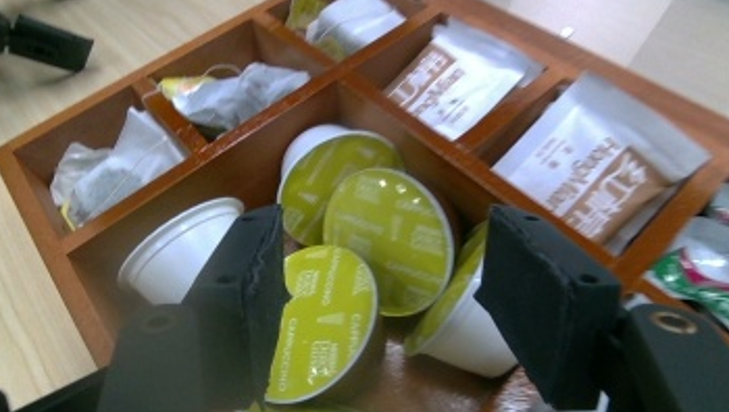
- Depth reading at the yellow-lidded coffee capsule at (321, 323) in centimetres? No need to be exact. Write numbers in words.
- fourteen centimetres
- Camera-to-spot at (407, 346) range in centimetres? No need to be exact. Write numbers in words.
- fifteen centimetres
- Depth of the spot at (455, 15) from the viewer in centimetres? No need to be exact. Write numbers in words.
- twenty-one centimetres
